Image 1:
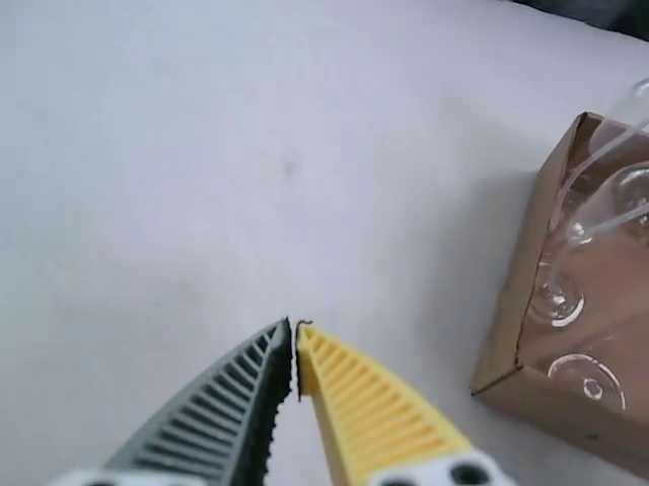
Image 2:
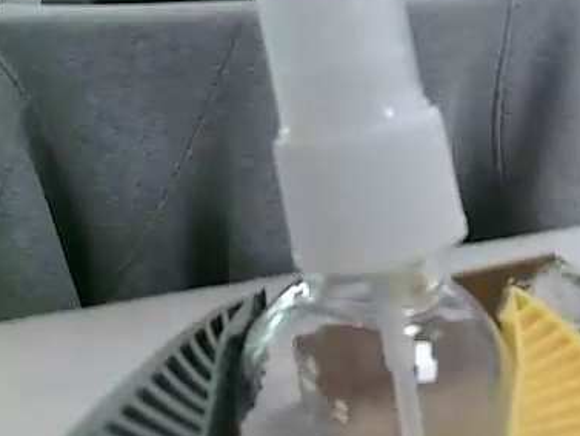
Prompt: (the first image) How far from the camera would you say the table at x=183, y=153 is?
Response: about 0.276 m

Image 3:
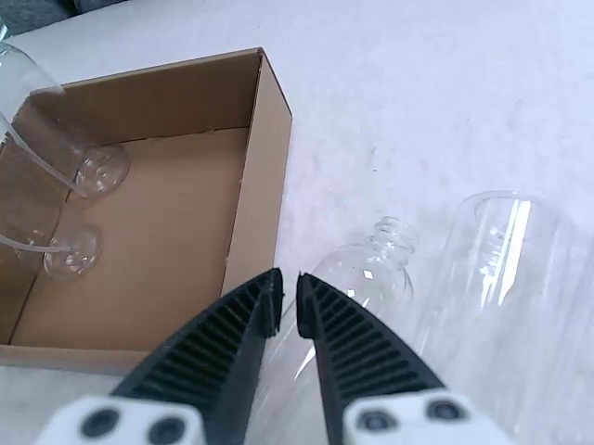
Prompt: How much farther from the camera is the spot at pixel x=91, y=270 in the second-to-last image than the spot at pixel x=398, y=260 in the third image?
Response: 0.350 m

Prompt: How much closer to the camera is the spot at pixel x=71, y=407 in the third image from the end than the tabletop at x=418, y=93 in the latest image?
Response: 0.043 m

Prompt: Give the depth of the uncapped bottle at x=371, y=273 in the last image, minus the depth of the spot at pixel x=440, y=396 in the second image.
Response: 0.109 m

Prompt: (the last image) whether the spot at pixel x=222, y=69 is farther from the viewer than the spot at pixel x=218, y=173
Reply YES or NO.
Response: NO

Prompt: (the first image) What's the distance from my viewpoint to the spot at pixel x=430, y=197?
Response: about 0.274 m

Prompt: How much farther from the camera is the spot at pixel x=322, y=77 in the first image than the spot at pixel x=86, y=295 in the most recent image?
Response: 0.067 m

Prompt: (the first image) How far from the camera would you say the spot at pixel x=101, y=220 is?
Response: about 0.250 m

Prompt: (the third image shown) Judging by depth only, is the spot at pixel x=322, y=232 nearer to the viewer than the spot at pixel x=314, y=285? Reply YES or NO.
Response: NO

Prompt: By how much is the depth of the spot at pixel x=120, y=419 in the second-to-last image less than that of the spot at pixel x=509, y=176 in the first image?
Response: 0.195 m

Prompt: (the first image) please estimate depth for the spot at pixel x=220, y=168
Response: about 0.273 m

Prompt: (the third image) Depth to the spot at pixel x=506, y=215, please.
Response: about 0.196 m

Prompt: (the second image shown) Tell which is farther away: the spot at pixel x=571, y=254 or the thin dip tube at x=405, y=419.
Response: the spot at pixel x=571, y=254

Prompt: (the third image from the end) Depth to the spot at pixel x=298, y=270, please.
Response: about 0.244 m

